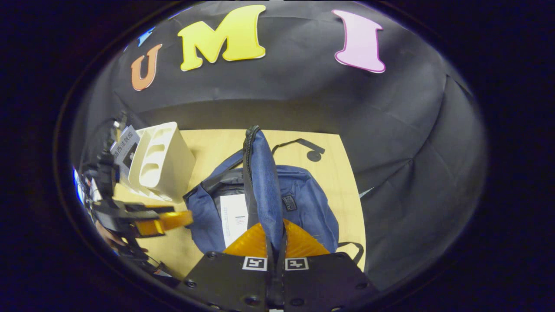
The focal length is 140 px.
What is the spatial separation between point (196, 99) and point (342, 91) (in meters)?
0.557

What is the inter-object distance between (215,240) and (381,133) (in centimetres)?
74.7

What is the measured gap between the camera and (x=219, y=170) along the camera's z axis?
46.7 centimetres

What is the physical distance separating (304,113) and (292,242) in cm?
51.5

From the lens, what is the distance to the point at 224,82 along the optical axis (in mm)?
398

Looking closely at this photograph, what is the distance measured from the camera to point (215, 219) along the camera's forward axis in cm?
35.2

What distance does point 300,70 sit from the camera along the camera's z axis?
338 millimetres

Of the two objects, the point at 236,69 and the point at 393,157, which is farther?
the point at 393,157

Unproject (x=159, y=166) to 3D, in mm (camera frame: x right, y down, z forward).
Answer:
(-318, -10, 300)

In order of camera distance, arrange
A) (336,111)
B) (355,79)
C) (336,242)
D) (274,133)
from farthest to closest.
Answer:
(274,133) > (336,111) > (355,79) > (336,242)

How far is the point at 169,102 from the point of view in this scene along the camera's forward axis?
1.507ft

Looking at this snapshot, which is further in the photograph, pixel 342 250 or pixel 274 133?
pixel 274 133

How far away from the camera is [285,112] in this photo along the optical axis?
1.642 ft

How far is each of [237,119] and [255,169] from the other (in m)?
0.507

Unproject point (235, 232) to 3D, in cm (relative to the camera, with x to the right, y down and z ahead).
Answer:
(-10.2, 18.8, 33.0)

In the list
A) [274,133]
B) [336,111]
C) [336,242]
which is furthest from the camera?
[274,133]

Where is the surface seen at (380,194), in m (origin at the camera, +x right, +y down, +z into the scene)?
(0.675, 0.183, 0.713)

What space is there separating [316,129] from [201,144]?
0.511 metres

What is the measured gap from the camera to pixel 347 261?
5.9cm

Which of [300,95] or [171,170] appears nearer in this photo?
[171,170]

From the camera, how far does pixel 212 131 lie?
0.618m

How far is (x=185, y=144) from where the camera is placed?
0.433 metres

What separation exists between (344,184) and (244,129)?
1.605ft
